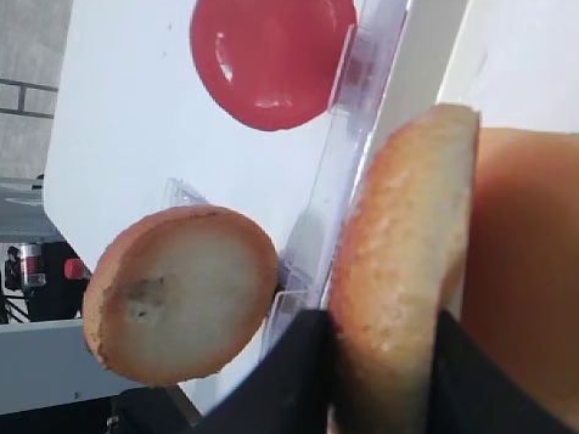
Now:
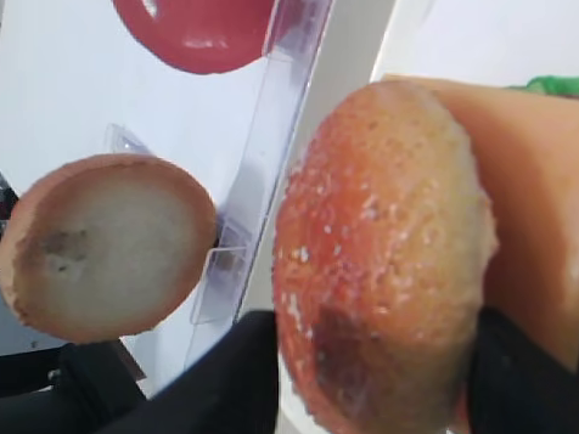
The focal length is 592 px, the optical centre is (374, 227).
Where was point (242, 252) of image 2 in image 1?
[304, 295]
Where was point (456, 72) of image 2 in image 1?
[511, 121]
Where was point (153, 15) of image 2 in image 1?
[230, 79]
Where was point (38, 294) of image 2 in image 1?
[120, 339]
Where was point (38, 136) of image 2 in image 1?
[96, 192]
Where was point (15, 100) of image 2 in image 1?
[73, 158]
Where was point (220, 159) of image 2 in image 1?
[279, 208]
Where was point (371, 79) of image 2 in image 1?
hidden
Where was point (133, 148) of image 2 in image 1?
[193, 200]
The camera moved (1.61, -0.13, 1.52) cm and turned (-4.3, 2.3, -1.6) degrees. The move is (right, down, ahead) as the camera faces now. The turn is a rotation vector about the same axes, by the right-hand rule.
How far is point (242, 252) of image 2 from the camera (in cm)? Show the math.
Same point in image 1: (304, 295)
Lens distortion: small
Corrected for the turn = (304, 295) rotated by (4.3, -2.3, 1.6) degrees = (279, 248)
Shift in x = 279 - 242 = 37 px
Pixels from centre = 279 - 374 = -95 px
Depth = (focal length · move right - pixels from centre · move ahead) / shift = (592 · 1.61 - (-95) · 1.52) / 37 = (953.12 - (-144.4)) / 37 = 1097.52 / 37 = 29.7 cm
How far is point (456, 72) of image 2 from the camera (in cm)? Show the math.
Same point in image 1: (511, 121)
Lens distortion: small
Corrected for the turn = (511, 121) rotated by (4.3, -2.3, 1.6) degrees = (492, 79)
Shift in x = 492 - 456 = 36 px
Pixels from centre = 492 - 374 = 118 px
Depth = (focal length · move right - pixels from centre · move ahead) / shift = (592 · 1.61 - 118 · 1.52) / 36 = (953.12 - 179.36) / 36 = 773.76 / 36 = 21.5 cm
